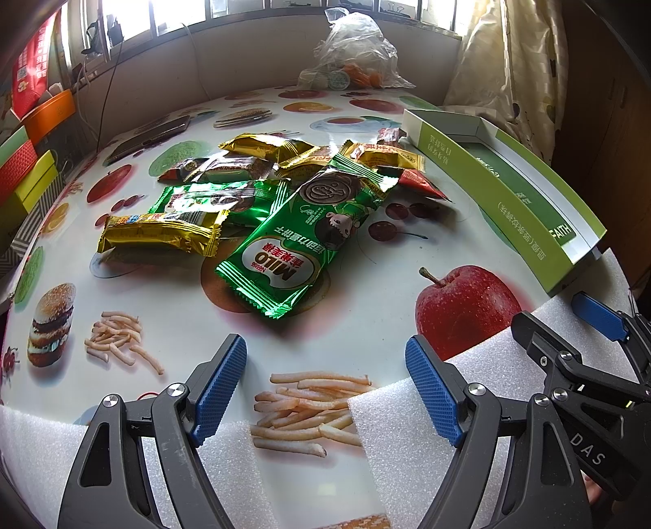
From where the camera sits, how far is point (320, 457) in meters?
0.089

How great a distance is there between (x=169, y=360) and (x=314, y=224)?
0.374ft

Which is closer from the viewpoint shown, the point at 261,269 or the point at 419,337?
the point at 419,337

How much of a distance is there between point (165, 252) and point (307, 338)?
0.400ft

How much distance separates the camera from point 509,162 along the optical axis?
0.812 ft

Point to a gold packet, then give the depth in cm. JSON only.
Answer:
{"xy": [163, 232], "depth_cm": 14.2}

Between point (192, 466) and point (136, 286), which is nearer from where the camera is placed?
point (192, 466)

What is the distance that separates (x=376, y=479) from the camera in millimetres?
81

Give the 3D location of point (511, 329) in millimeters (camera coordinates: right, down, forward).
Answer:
(111, 33, 116)

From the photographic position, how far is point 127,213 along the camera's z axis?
188 millimetres

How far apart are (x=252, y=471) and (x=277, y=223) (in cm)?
13.3

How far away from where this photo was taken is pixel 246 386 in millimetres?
108

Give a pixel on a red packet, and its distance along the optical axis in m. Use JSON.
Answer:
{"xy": [419, 181], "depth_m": 0.167}

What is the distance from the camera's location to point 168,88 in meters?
0.380

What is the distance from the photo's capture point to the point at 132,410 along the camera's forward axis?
0.057m

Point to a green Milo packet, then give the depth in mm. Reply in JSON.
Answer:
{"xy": [281, 252], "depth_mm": 138}

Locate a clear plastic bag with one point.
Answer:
(354, 53)

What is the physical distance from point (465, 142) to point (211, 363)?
36.8 cm

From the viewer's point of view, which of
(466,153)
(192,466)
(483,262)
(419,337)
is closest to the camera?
(192,466)

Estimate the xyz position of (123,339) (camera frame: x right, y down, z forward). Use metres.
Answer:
(-0.127, 0.042, 0.117)

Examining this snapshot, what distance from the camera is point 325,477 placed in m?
0.083
